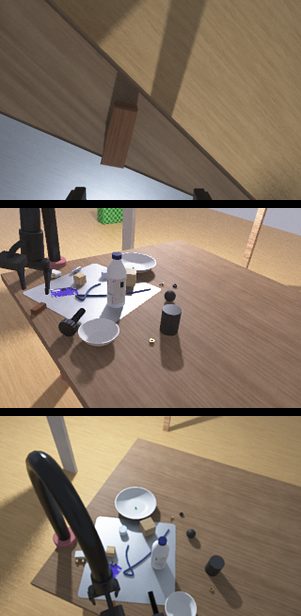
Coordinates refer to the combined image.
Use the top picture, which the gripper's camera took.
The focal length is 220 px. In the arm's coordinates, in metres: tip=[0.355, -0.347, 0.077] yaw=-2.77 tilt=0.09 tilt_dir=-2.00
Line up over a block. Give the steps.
Block: at (119, 135)
Where the gripper would land: (136, 154)
Gap right in the picture ≈ -0.013 m
Gap up in the picture ≈ 0.024 m
Picture right, in the arm's axes = (cos(yaw), sin(yaw)) = (cos(-2.77), sin(-2.77)) = (-0.932, -0.363)
Picture up, in the arm's axes = (-sin(yaw), cos(yaw)) = (0.363, -0.932)
Move = gap right × picture right + gap up × picture up = -0.013 × (-0.932, -0.363) + 0.024 × (0.363, -0.932) = (0.021, -0.018) m
Goal = tip + move = (0.355, -0.347) + (0.021, -0.018) = (0.376, -0.365) m
Length of the move = √(0.021² + (-0.018)²) = 0.028 m
Lined up to begin with (within 0.02 m)? 0.028 ≥ 0.02, so no
